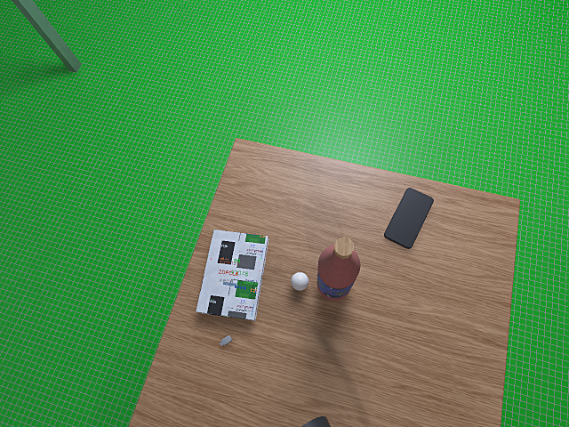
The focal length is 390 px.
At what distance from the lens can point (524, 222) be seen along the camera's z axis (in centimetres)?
160.5

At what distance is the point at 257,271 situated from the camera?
2.899 feet

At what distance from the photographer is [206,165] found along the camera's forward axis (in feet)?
5.891

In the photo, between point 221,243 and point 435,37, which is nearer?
point 221,243

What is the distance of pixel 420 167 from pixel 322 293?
1081mm

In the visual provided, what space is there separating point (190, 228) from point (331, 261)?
1.132 metres

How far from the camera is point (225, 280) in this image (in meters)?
0.881

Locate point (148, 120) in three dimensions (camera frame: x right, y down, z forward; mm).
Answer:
(-656, -450, 1906)

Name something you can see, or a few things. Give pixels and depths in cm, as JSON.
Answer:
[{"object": "book", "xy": [233, 275], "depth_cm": 88.4}, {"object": "phone", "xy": [409, 218], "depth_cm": 92.0}, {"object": "bottle", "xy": [338, 269], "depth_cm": 66.8}, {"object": "ball", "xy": [300, 281], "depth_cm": 85.3}]

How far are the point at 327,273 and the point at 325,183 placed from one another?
33.7 cm

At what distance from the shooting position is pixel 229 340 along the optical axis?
851 millimetres

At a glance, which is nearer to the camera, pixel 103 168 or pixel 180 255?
pixel 180 255

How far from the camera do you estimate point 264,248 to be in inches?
35.50

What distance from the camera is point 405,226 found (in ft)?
2.998

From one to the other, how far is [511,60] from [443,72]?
335 mm

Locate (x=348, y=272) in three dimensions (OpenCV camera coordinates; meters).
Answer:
(0.109, 0.101, 0.676)

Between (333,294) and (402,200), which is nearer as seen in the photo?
(333,294)

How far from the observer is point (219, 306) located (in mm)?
861
